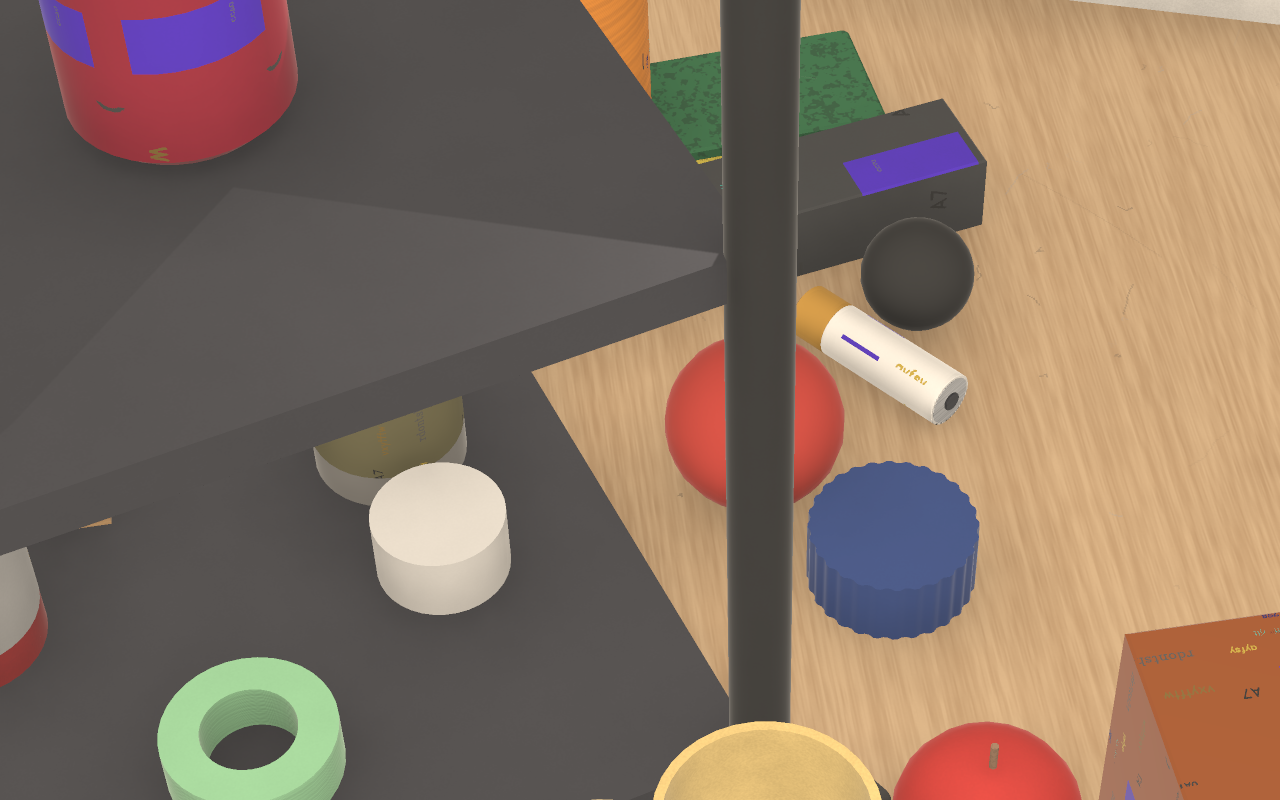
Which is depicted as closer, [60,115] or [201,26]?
[201,26]

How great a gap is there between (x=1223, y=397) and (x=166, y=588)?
0.391m

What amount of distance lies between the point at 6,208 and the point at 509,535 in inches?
10.33

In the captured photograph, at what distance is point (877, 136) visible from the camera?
1054 mm

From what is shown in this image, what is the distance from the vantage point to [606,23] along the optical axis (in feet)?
3.236

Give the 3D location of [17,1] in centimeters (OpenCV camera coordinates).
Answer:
(-18.4, -11.8, 79.9)

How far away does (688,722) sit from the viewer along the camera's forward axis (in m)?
0.885

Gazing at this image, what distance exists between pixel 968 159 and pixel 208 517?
32.3cm

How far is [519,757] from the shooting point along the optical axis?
87.7cm

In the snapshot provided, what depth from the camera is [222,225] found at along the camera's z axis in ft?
2.391

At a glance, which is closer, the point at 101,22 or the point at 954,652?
the point at 101,22

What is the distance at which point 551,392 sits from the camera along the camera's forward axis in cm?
101.2

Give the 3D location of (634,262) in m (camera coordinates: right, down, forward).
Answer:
(-0.001, -0.036, 0.714)

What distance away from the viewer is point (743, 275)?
0.710 meters

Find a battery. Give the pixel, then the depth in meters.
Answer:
(880, 355), 0.993 meters

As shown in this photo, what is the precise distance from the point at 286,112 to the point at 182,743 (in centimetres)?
22.1

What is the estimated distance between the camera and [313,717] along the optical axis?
0.867 m
